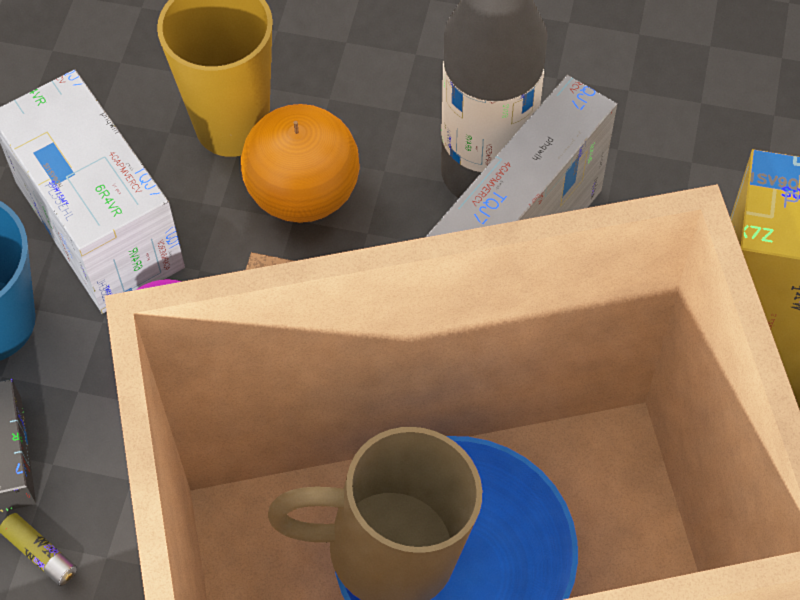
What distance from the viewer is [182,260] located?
1010 mm

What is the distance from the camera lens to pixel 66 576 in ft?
2.99

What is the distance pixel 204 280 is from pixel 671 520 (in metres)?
0.33

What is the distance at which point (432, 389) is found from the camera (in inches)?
35.06

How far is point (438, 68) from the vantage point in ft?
3.59

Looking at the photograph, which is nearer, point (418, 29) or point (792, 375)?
point (792, 375)

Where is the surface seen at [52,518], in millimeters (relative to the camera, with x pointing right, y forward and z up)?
(-202, 938, -127)

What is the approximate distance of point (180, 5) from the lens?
3.264 ft

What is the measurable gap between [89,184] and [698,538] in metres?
0.41

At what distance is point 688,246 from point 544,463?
0.645 feet

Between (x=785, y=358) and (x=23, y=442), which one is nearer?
(x=785, y=358)

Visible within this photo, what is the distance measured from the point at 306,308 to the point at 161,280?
0.711ft

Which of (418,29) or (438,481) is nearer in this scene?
(438,481)

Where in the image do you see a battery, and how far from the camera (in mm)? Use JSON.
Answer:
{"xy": [38, 549], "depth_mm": 914}

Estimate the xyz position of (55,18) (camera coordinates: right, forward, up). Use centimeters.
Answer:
(-23.9, 111.7, 19.5)

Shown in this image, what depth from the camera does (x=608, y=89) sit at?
1.08 metres

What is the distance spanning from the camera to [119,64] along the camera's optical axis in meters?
1.10

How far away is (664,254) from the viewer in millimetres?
810

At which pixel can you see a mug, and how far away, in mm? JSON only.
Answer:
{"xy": [399, 505], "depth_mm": 889}
